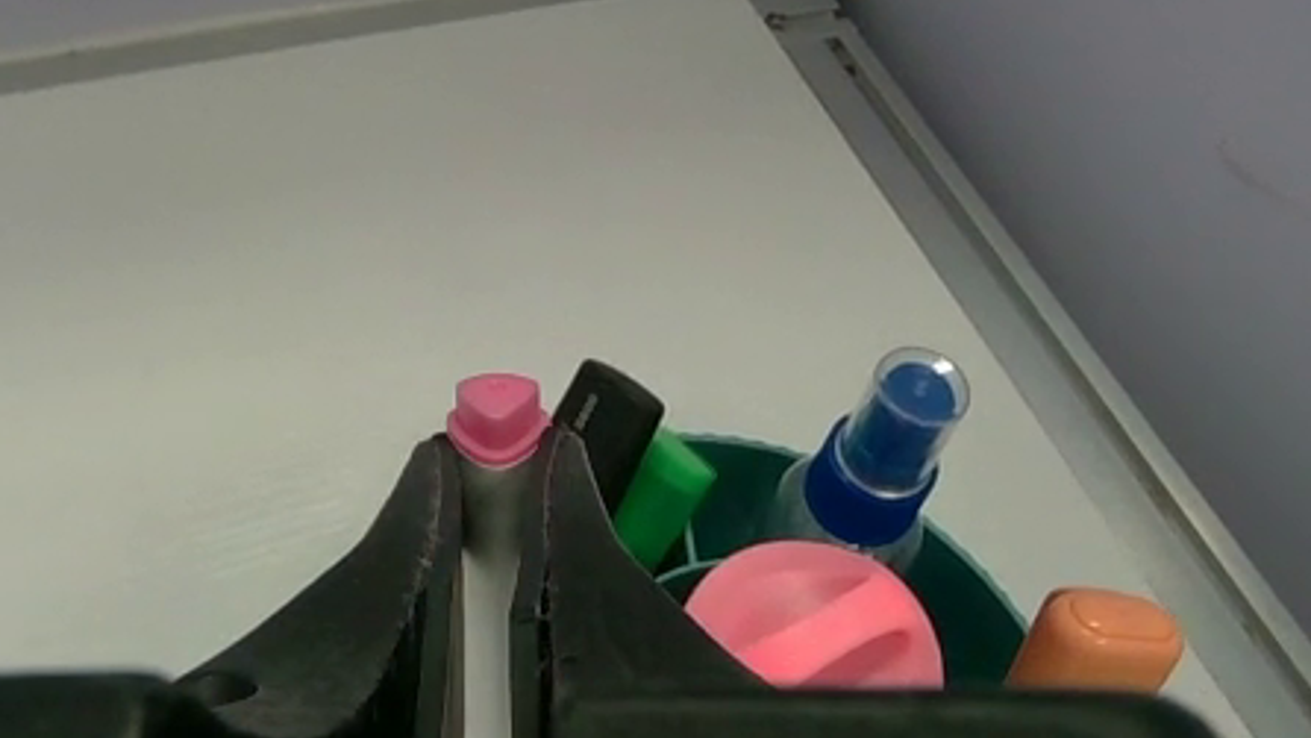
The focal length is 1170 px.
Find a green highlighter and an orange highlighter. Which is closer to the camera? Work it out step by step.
Green highlighter: at (668, 486), depth ≈ 24.7 cm
Orange highlighter: at (1100, 639), depth ≈ 20.1 cm
Comparison: 20.1 < 24.7
Closer: orange highlighter
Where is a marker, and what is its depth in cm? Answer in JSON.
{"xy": [498, 424], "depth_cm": 13.7}
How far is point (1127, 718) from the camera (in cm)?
3.3
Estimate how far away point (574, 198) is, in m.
0.445
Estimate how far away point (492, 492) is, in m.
0.127
